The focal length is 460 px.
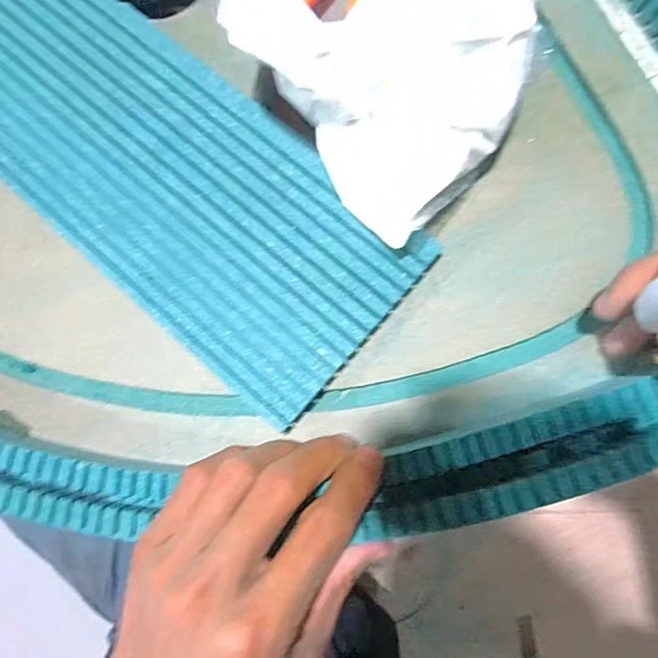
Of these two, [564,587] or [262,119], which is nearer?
[262,119]

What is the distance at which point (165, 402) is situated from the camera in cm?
24.6

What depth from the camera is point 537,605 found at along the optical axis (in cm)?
56.0

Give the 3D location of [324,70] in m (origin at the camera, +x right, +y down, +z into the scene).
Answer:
(-0.003, -0.109, 0.201)

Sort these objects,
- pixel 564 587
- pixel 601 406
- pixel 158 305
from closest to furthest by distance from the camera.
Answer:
1. pixel 601 406
2. pixel 158 305
3. pixel 564 587

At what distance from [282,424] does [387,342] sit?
0.07 meters

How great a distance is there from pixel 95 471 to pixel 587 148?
0.30 metres

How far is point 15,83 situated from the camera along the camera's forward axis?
10.14 inches

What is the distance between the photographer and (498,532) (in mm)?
570

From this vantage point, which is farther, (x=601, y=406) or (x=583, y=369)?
(x=583, y=369)

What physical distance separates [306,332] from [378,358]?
0.136 feet

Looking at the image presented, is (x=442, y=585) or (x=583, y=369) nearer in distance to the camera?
(x=583, y=369)

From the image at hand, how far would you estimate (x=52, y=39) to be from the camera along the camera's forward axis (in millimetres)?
264

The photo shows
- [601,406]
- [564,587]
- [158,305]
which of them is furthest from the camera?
[564,587]

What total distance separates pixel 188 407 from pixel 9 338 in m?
0.12

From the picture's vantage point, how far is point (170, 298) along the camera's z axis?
23.9 cm

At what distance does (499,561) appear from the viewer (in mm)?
568

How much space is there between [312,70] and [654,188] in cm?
19.1

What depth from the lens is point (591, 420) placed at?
213 mm

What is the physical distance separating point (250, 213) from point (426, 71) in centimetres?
10.4

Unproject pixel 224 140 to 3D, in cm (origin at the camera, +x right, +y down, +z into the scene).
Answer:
(-5.9, -10.3, 25.4)

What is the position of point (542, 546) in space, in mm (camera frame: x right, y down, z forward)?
(252, 263, 569)

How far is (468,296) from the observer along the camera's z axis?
0.824 ft
